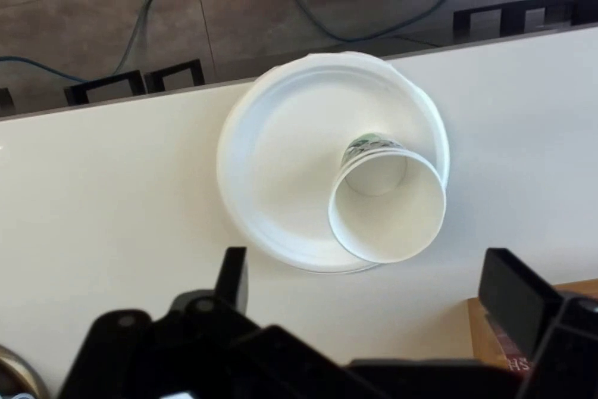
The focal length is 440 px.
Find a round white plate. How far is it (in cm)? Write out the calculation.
Pixel: (284, 155)
Edges: (253, 241), (402, 76)
Size in the image = √((402 − 253)² + (241 − 76)²) = 222 px
Actual size ≈ 22.0 cm
Depth = focal length × actual size / size in the image = 440 × 22.0 / 222 = 43.6 cm
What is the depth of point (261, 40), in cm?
120.3
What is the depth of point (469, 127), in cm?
41.5
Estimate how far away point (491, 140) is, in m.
0.419
